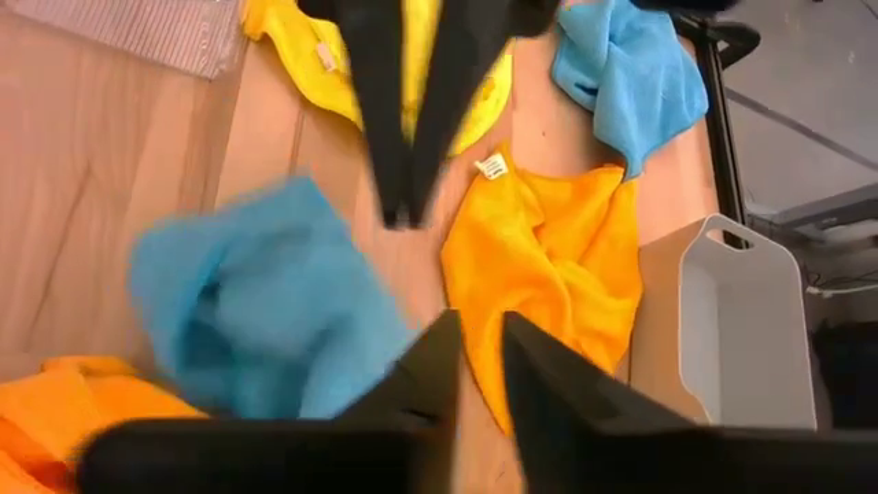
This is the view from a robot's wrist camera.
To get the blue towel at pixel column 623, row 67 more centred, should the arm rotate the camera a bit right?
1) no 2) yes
2

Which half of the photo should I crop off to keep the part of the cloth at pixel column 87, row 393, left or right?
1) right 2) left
1

